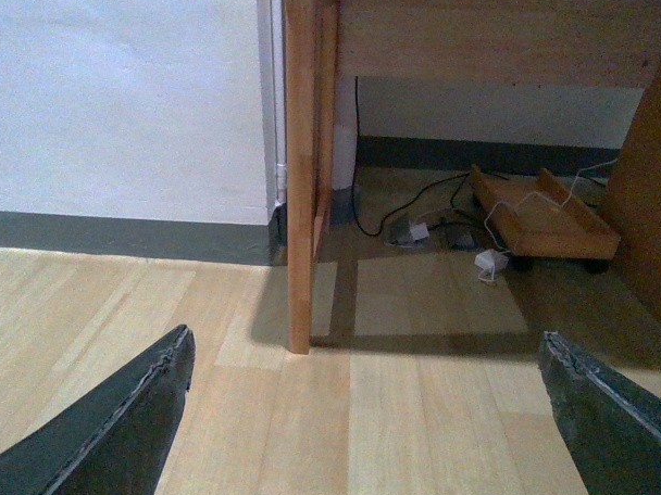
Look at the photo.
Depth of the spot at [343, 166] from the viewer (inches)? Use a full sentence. The estimated depth of the spot at [343, 166] from the camera is 45.4 inches.
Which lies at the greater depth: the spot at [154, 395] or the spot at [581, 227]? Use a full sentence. Between the spot at [154, 395] and the spot at [581, 227], the greater distance from the camera belongs to the spot at [581, 227].
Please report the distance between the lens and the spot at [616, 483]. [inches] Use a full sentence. The spot at [616, 483] has a depth from the camera of 3.0 inches.
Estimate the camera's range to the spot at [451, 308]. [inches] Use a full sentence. In camera coordinates, the spot at [451, 308] has a depth of 35.9 inches.
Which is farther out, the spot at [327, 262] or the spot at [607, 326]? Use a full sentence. As for the spot at [327, 262] and the spot at [607, 326], the farther away is the spot at [327, 262].
